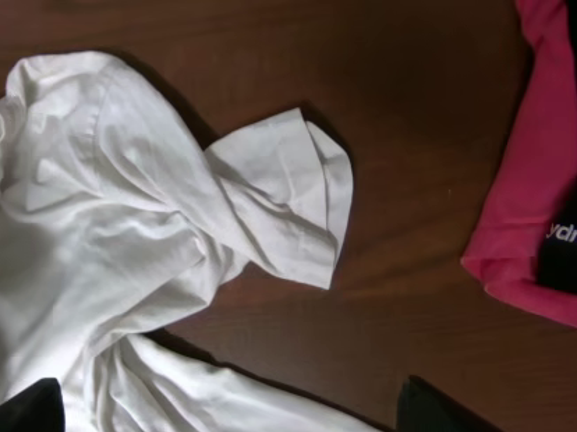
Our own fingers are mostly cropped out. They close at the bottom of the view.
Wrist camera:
- How much farther forward along the approach axis is the cloth @ (89, 225) than the fingertips (inches)? Format: JSON
- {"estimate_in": 9}
- Right or left: which way to slide the gripper toward the cloth @ (89, 225)? Format: JSON
- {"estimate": "left"}
